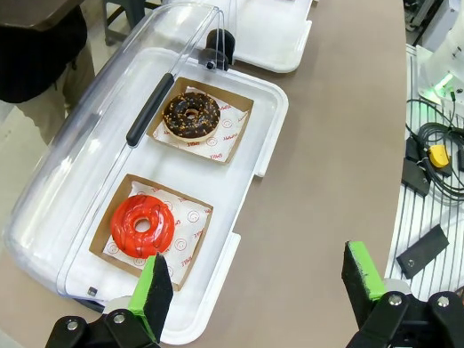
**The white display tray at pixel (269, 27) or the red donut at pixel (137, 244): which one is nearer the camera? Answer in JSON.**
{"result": "red donut"}

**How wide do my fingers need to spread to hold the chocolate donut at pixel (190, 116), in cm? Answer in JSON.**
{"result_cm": 9.1}

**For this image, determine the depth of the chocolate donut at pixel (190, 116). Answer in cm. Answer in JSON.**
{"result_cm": 51.8}

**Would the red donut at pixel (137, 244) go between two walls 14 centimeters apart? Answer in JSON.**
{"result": true}

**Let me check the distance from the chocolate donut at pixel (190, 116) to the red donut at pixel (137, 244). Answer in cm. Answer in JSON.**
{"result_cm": 22.0}

